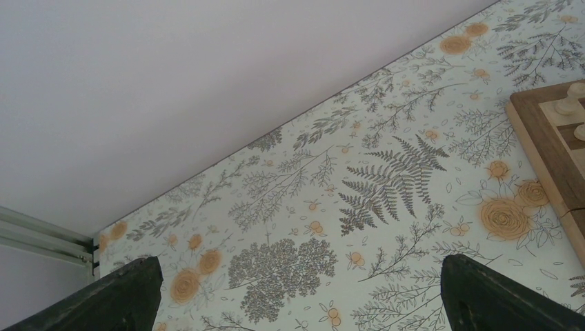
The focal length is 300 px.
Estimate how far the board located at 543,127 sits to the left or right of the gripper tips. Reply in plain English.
I need to move sideways to line up with the board located at 543,127, and the move is 0.253 meters right.

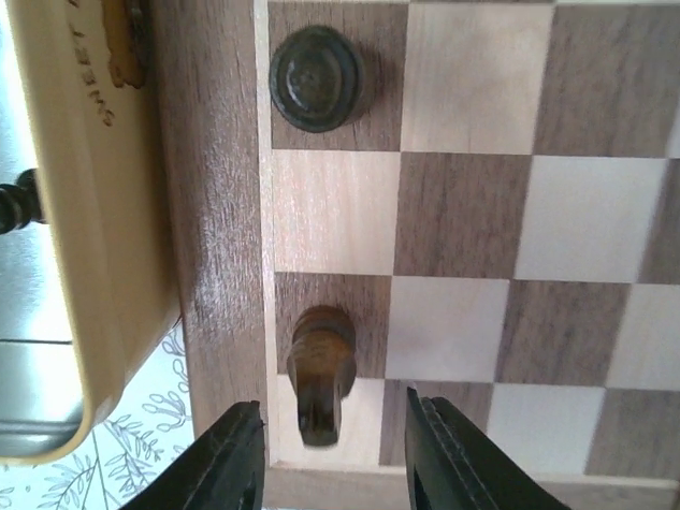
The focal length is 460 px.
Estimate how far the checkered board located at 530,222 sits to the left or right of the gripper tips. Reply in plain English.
I need to move sideways to line up with the checkered board located at 530,222, and the move is 0.044 meters right.

